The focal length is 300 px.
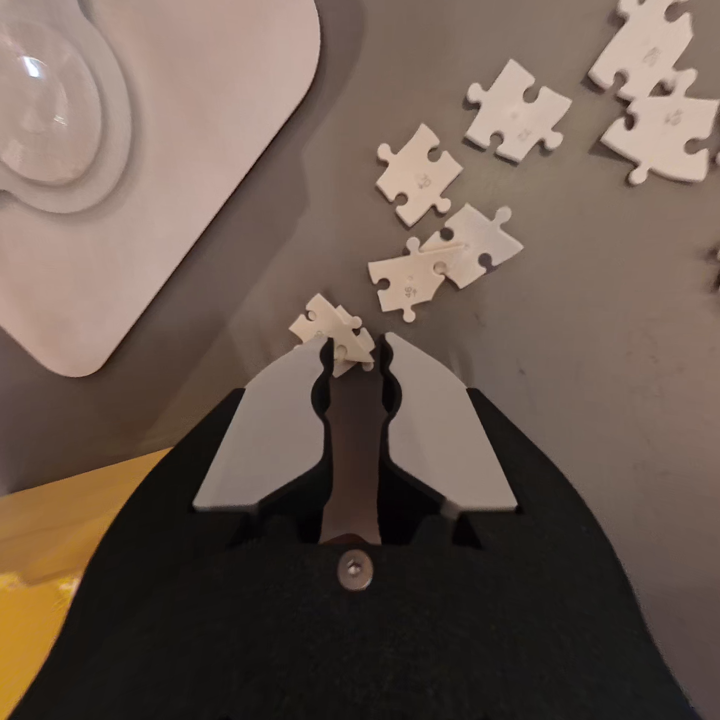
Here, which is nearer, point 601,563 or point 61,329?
point 601,563

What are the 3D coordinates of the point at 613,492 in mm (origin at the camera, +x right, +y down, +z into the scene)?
(122, 64, 145)

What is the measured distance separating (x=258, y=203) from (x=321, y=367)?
91 mm

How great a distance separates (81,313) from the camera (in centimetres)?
16.3

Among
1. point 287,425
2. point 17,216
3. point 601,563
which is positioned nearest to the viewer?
point 601,563

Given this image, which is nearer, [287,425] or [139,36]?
[287,425]

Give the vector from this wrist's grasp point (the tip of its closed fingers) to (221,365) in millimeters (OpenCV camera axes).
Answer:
(-73, 13, 19)

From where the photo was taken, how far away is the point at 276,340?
154 millimetres

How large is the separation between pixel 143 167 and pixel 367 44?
112 millimetres

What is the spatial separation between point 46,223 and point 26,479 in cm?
16.9

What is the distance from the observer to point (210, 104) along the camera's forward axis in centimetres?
13.0

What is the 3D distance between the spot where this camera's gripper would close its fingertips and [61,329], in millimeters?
165

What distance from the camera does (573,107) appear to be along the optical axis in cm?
11.6

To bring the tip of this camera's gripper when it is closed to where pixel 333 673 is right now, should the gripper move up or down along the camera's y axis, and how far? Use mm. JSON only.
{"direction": "down", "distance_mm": 50}

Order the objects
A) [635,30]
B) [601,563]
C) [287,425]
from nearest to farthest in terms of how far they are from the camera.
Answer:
1. [601,563]
2. [287,425]
3. [635,30]

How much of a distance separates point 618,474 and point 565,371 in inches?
2.25

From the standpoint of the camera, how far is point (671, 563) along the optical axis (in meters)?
0.15

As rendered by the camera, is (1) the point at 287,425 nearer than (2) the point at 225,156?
Yes

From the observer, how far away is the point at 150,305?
16.0 centimetres

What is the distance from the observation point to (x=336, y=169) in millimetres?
133

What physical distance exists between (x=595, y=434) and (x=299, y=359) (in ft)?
0.46

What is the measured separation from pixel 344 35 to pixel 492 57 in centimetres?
5.9

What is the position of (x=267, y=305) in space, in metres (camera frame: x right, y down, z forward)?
(-0.046, -0.027, 0.151)

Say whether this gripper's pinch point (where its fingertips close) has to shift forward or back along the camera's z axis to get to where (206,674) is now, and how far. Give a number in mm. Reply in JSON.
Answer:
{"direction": "back", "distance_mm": 104}

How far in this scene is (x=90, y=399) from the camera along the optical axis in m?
0.18

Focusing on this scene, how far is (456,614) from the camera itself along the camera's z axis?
44 mm

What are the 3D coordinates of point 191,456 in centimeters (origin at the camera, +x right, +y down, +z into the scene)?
(-4.1, 2.3, 7.3)
